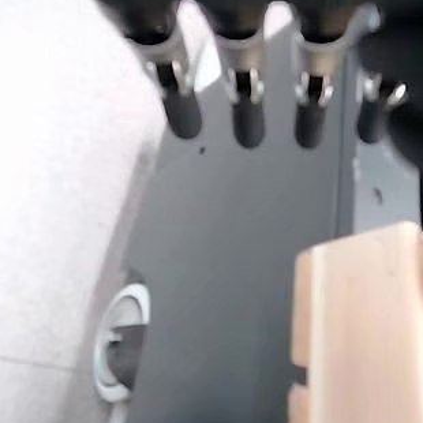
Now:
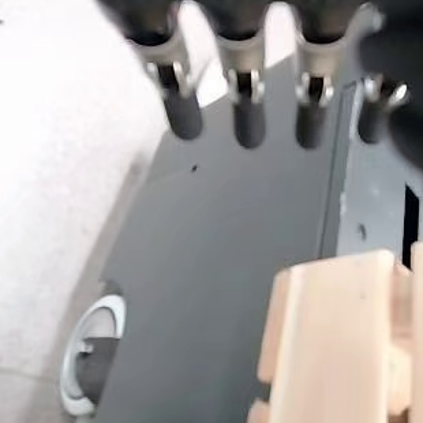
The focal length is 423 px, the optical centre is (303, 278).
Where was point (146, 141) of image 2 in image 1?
[151, 130]
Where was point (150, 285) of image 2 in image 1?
[170, 270]
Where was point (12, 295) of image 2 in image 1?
[38, 292]
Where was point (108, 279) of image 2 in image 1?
[129, 268]
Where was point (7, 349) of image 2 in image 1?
[39, 345]
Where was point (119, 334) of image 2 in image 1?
[146, 321]
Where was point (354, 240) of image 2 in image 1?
[370, 205]
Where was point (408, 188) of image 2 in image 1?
hidden
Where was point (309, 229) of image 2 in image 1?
[324, 198]
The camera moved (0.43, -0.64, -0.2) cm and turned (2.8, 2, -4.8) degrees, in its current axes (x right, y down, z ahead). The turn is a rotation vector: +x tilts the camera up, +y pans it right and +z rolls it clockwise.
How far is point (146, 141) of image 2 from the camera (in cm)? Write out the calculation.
Match in image 1: (151, 130)
Lens distortion: small
With the camera's turn undone = (151, 130) rotated by (-2.8, -2, 4.8) degrees = (149, 138)
Shift in x = 149 - 146 = 3 px, too small to triangulate
Depth: about 73.2 cm
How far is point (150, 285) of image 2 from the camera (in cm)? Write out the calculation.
Match in image 1: (170, 270)
Lens distortion: small
With the camera's turn undone = (170, 270) rotated by (-2.8, -2, 4.8) degrees = (154, 279)
Shift in y = 279 - 285 = -6 px, too small to triangulate
Depth: about 43.9 cm
